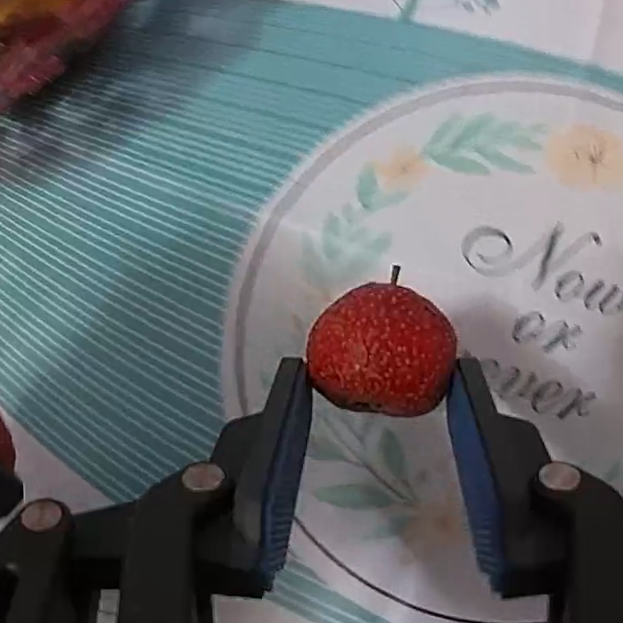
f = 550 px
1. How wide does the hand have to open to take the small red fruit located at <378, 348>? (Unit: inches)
1.2
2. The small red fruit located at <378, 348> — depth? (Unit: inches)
4.2
